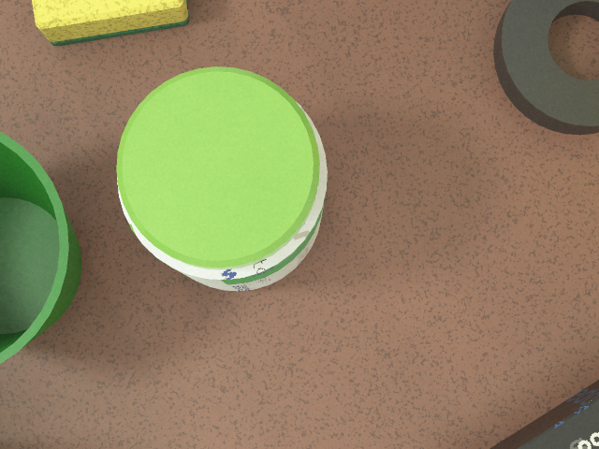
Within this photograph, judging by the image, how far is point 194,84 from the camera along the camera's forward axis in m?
0.348

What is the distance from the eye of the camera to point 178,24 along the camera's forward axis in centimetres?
46.2

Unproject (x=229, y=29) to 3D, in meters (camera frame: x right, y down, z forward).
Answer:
(-0.029, -0.080, 0.466)

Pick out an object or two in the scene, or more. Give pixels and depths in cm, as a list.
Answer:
- jar (223, 178): 34.5 cm

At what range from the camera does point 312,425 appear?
0.450 metres

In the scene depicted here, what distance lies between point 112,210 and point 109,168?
0.017 metres

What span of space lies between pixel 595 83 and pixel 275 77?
0.127 m

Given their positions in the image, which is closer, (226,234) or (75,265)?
(226,234)

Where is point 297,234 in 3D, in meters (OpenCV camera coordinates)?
(-0.001, 0.003, 0.361)

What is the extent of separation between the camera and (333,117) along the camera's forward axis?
1.516 ft

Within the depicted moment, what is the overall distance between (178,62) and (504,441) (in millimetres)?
201

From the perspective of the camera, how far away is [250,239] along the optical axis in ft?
1.126

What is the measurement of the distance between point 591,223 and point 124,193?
20.5cm

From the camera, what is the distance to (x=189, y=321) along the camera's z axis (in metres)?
0.454

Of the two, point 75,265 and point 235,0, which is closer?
point 75,265

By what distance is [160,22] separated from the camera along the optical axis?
1.493 feet

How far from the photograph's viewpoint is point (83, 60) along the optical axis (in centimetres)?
46.5

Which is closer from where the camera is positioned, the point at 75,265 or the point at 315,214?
the point at 315,214
